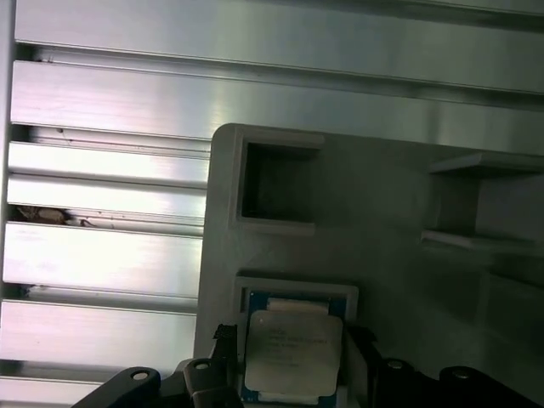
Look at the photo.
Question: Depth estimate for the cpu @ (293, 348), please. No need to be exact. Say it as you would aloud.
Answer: One hundred fifty-two millimetres

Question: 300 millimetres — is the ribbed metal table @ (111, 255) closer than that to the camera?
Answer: Yes

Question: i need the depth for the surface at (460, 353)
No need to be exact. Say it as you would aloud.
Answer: One hundred seventy-one millimetres

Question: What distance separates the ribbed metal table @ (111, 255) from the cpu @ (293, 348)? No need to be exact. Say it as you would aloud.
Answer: One hundred one millimetres

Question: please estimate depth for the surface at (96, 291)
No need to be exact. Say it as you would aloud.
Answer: One hundred seventy millimetres

